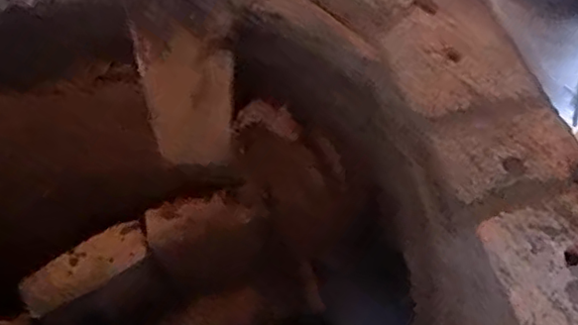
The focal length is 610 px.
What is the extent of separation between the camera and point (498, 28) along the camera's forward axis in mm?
537

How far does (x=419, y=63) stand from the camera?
0.52 m

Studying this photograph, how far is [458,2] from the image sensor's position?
563mm

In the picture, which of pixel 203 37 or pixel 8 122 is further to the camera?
pixel 8 122

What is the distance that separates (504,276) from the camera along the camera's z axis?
1.240ft

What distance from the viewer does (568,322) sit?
353 mm

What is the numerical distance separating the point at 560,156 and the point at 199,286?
464 mm

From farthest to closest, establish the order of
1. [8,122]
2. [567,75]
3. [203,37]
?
[567,75]
[8,122]
[203,37]

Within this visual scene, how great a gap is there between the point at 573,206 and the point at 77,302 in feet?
1.67

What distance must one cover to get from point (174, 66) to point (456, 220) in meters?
0.25

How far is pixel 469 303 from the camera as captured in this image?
1.199 feet

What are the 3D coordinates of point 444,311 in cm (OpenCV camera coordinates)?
(9.8, 9.4, 36.6)

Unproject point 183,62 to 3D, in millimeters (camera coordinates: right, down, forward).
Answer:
(-81, -77, 498)

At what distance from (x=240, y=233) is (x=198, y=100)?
0.894 feet

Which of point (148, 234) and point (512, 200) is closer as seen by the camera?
point (512, 200)

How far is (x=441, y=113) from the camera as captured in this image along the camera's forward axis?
0.48 metres

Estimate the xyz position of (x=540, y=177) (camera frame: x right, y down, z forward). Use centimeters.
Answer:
(18.5, 1.1, 42.7)

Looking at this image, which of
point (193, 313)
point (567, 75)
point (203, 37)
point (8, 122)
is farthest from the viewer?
point (567, 75)

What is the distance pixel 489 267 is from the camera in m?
0.38

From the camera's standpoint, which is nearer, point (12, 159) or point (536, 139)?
point (536, 139)

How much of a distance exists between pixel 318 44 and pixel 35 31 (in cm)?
28.0

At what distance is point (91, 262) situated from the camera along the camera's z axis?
67.5 cm

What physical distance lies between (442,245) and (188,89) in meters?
0.24
